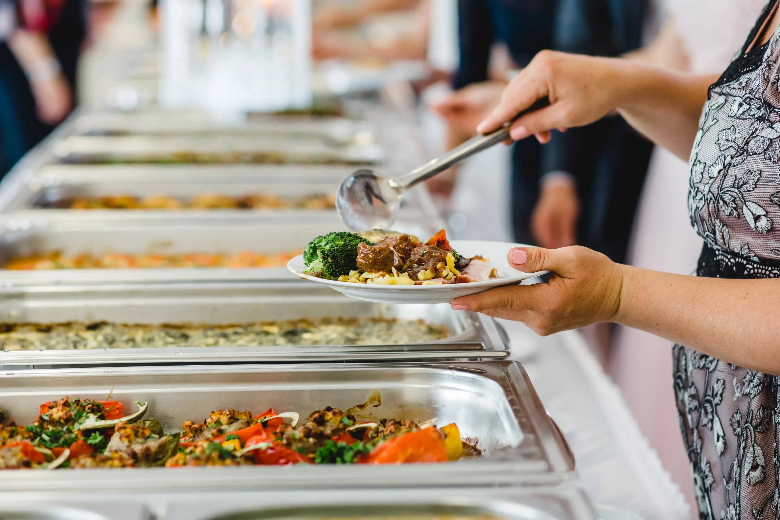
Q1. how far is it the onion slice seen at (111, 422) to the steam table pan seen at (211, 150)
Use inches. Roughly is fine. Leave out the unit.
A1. 43

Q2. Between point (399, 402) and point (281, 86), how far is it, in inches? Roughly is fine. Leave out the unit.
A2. 62

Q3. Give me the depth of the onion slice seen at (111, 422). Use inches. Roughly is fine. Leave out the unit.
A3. 34

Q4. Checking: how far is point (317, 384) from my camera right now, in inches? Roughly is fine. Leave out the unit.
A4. 35

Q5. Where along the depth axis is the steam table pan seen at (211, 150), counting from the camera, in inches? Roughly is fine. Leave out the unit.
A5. 74

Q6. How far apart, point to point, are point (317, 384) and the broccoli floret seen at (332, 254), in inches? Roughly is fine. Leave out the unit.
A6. 5

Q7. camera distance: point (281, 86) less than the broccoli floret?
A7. nope

